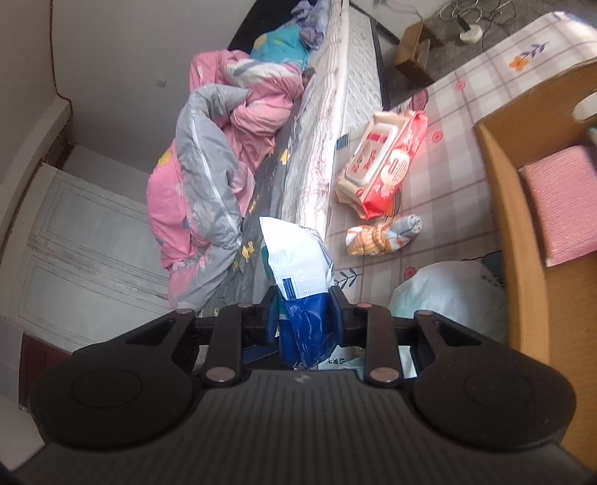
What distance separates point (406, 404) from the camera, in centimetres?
It's 4.6 cm away.
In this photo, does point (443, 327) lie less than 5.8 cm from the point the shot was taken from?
no
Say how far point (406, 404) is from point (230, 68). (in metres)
Around 1.158 m.
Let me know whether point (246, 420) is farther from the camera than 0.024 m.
yes
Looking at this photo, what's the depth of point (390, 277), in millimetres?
It's roughly 397 mm from the lens.
